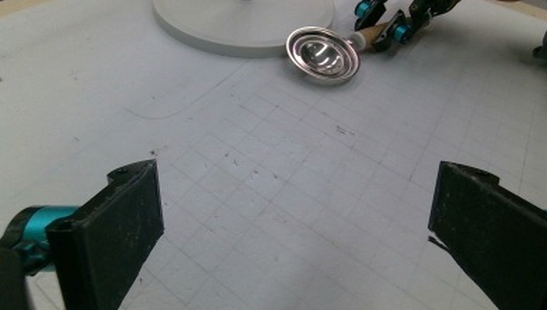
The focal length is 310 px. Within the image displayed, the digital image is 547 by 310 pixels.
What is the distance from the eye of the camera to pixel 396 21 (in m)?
0.312

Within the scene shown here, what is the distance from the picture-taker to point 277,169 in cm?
21.8

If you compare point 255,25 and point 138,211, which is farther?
point 255,25

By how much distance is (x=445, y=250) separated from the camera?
0.194 m

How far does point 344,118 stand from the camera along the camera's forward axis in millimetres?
260

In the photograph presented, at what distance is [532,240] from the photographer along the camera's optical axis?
0.065 metres

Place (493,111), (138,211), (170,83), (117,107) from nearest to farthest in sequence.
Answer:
1. (138,211)
2. (117,107)
3. (170,83)
4. (493,111)

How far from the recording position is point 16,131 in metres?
0.213

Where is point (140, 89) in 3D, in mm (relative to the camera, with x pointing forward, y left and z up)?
(254, 112, 56)

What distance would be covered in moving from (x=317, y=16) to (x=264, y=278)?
0.289 metres

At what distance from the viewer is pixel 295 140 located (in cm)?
23.7

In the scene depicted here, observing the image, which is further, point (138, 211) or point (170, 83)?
point (170, 83)

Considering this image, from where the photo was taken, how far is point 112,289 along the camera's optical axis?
0.217 ft

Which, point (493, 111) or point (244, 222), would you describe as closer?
point (244, 222)

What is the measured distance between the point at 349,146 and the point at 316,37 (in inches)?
5.19

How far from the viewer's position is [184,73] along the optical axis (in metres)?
0.273

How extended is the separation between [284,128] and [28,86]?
0.691 ft

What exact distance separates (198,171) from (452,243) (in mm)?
160

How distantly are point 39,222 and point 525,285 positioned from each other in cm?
10.7

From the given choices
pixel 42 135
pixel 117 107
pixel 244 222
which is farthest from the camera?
pixel 117 107

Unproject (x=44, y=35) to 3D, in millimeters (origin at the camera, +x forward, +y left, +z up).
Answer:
(285, 220, 114)

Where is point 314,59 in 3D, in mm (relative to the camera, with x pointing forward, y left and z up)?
(291, -39, 90)

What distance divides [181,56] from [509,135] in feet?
1.000
